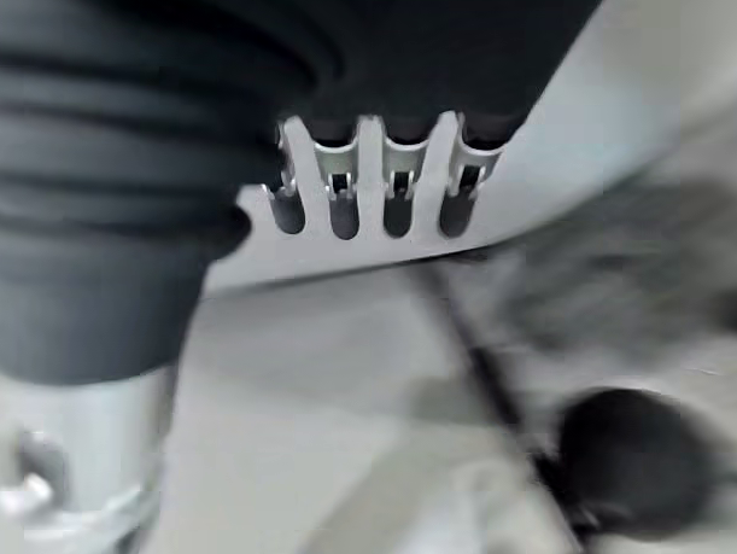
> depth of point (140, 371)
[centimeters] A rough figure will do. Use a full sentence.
The camera is separated from point (140, 371) by 9 cm.
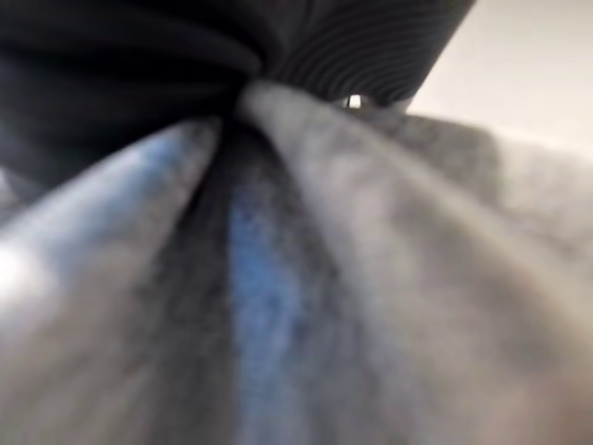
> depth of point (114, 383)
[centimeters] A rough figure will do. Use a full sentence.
The camera is separated from point (114, 383) by 4 cm.
